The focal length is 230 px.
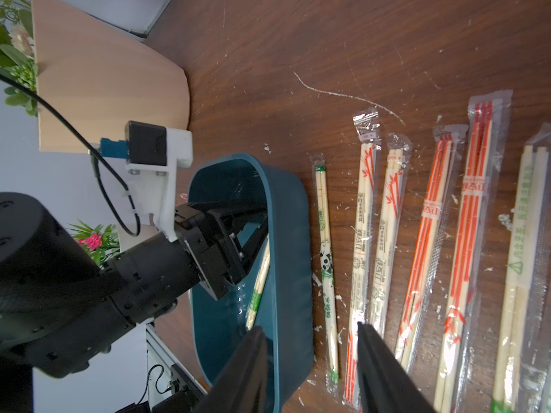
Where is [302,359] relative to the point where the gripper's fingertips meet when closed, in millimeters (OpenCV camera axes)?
(12, 87, 130)

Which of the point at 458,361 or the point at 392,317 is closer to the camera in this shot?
the point at 458,361

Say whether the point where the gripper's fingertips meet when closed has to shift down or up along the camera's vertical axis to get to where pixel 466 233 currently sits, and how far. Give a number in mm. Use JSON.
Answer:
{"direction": "up", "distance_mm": 35}

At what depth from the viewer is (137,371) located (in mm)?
707

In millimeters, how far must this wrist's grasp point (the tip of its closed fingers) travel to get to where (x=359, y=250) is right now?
126

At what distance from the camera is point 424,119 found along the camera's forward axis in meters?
0.167

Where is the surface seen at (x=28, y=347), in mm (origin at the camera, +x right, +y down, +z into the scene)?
(-159, 85, 167)

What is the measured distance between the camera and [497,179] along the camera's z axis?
0.134 metres

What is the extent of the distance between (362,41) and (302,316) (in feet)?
0.810

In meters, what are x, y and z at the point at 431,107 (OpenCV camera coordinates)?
(0.117, -0.069, 0.163)

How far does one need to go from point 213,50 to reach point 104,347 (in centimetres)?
40.9

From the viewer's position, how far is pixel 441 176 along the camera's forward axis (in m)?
0.155

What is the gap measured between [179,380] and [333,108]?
1.889 feet

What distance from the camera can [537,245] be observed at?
11.8 centimetres

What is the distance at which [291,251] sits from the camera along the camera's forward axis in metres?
0.213

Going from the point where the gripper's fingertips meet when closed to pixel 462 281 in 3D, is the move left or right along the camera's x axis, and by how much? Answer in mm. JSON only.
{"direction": "right", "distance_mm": 112}

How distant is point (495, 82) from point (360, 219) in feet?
0.411

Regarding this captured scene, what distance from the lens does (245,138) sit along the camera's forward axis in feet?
1.104

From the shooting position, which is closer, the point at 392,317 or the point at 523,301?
the point at 523,301

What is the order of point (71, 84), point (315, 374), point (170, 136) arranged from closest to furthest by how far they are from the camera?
point (170, 136), point (315, 374), point (71, 84)

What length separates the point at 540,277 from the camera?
0.118 m

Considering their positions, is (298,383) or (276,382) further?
(298,383)

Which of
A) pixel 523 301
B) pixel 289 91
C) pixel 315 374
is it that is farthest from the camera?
pixel 289 91

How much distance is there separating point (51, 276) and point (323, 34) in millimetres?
288

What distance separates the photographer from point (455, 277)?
148 mm

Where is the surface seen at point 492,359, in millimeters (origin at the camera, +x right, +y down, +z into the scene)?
(142, 94, 136)

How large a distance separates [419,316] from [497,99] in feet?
0.486
